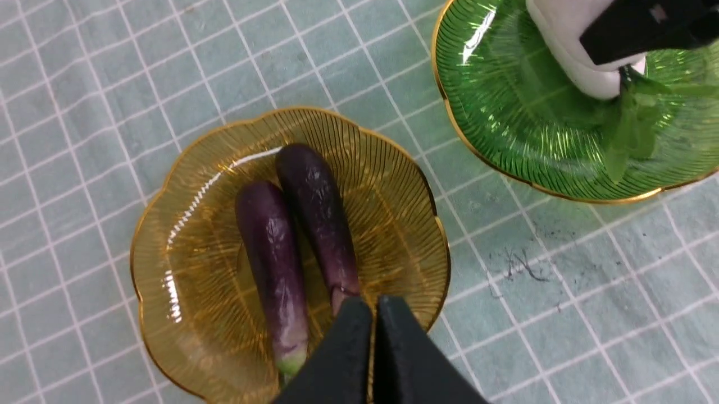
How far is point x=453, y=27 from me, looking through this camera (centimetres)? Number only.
41
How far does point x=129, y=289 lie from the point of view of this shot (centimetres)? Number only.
44
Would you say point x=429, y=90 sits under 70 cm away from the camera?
yep
